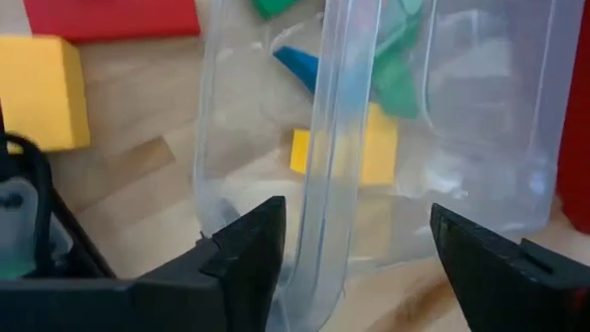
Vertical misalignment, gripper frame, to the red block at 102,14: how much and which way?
up by 6.8 cm
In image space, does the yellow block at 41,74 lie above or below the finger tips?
above
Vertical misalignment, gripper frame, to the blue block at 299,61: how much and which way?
up by 3.7 cm
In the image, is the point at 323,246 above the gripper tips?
no
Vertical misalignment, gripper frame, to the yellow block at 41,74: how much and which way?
up by 3.6 cm
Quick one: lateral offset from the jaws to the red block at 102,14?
left by 14.7 cm
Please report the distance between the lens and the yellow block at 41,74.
17.4 cm
